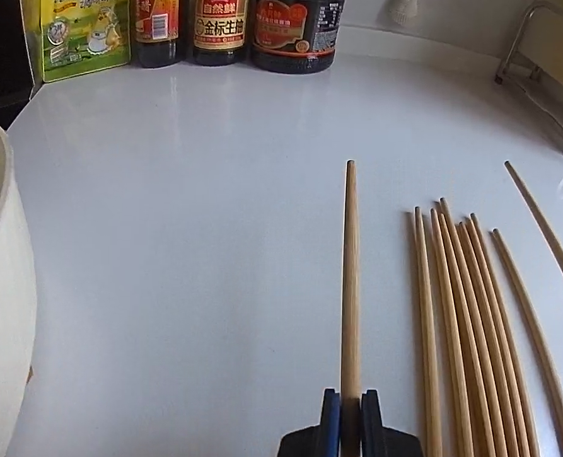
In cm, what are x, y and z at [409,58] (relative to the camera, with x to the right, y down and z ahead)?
(17.4, -25.9, 51.0)

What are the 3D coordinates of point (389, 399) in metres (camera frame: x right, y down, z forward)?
(0.052, 0.083, 0.169)

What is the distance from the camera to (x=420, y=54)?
505 millimetres

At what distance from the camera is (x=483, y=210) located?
0.28 meters

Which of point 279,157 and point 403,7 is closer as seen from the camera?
point 279,157

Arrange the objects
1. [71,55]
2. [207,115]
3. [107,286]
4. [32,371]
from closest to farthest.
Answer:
[32,371]
[107,286]
[207,115]
[71,55]

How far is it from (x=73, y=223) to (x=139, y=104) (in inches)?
6.73

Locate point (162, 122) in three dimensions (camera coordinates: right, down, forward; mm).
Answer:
(-111, -100, 338)

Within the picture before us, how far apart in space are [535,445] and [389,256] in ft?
0.47

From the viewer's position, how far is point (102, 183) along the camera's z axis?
275mm

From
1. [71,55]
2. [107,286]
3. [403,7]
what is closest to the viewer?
[107,286]

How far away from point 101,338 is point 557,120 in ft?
1.80

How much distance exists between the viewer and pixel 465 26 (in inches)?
18.71

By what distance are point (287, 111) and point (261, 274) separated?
19.6 cm

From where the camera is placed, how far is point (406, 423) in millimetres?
160

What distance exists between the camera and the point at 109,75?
425 millimetres

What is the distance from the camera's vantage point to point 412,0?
1.443ft

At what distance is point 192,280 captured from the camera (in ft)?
0.71

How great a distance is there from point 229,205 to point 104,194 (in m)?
0.10

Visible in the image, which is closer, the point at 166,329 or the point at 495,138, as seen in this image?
the point at 166,329

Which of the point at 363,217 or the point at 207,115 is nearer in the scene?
the point at 363,217

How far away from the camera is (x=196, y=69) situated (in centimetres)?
43.0

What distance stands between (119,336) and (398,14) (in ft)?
1.64
